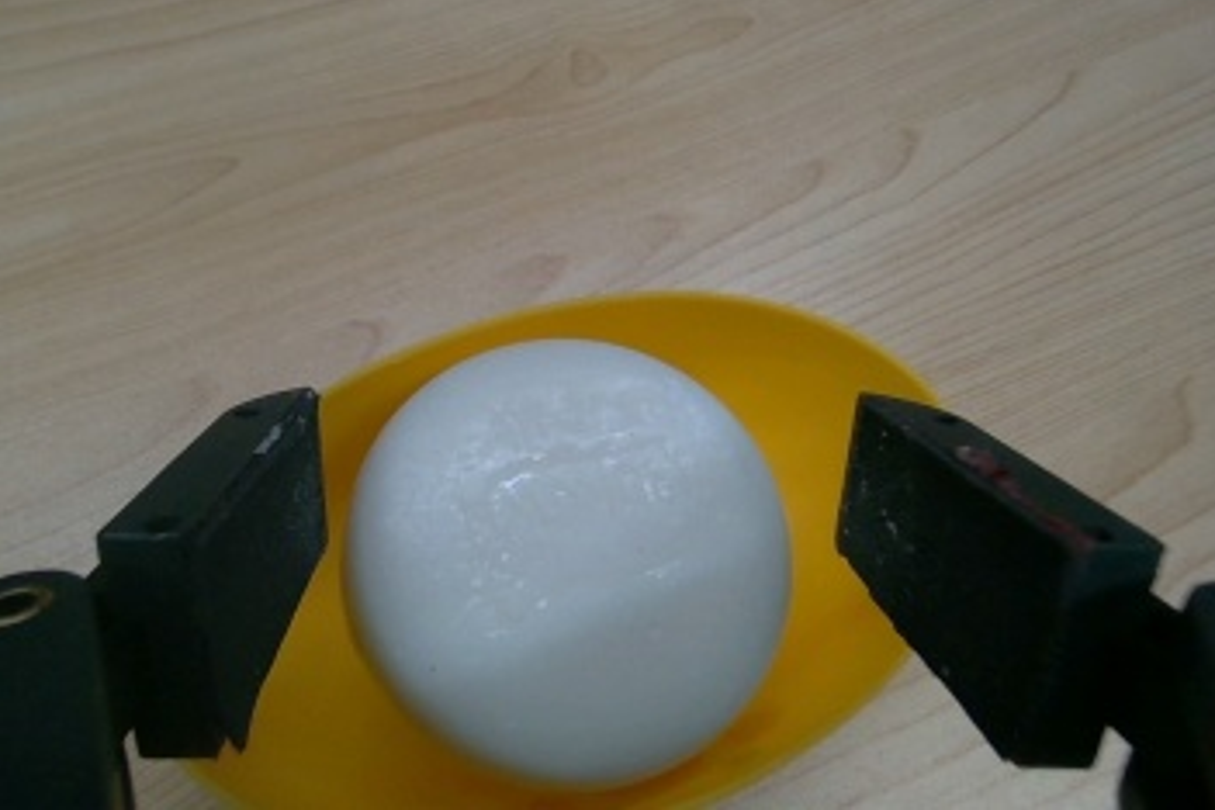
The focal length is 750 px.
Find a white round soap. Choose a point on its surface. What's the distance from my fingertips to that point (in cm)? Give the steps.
Where the fingertips would meet: pixel (573, 445), depth: about 11.4 cm
White round soap: pixel (565, 545), depth: about 9.9 cm
Ahead = object depth - fingertip depth = 9.9 - 11.4 = -1.5 cm
Right of the fingertips: about -0.2 cm
Down from the fingertips: about 1.2 cm
Straight-line distance = sqrt(ahead^2 + right^2 + down^2) = sqrt((-1.5)^2 + (-0.2)^2 + 1.2^2) = 1.9 cm
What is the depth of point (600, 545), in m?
0.099
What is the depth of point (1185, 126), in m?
0.229
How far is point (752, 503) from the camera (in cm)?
10.0
